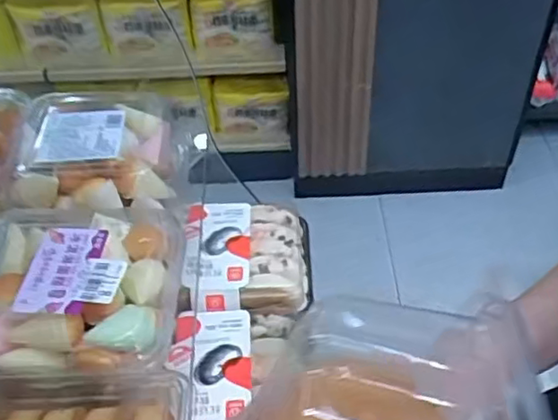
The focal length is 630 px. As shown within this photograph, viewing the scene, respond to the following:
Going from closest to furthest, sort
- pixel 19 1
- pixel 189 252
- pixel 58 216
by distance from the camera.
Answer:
pixel 58 216 → pixel 189 252 → pixel 19 1

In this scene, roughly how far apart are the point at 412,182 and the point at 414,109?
0.25 m

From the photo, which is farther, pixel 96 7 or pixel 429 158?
pixel 429 158

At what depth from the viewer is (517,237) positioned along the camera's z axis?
5.863 ft

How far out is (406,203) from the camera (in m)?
1.81

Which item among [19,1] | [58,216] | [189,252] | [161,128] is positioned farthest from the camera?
[19,1]

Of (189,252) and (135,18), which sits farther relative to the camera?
(135,18)

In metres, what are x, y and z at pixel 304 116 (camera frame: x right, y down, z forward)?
(0.072, -0.259, 1.778)

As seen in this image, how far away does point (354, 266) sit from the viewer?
1.84 metres

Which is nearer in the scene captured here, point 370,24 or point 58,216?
point 58,216

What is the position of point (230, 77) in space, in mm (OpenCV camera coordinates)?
(-124, -338, 1660)

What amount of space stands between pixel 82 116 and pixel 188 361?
0.24 meters

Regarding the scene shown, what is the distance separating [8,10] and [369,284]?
1146 mm

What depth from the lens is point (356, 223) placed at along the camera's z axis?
184.1cm

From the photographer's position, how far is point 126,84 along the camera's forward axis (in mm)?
1593

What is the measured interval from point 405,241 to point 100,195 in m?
1.34

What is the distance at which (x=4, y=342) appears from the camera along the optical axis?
1.437 feet

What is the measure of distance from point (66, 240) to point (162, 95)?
1198 mm

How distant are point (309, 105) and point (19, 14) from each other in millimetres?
727

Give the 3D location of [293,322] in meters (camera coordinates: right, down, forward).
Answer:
(0.015, 0.112, 0.623)

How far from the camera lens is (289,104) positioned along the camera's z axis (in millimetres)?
1747

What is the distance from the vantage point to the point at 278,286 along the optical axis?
0.66 m

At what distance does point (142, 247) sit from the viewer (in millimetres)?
500
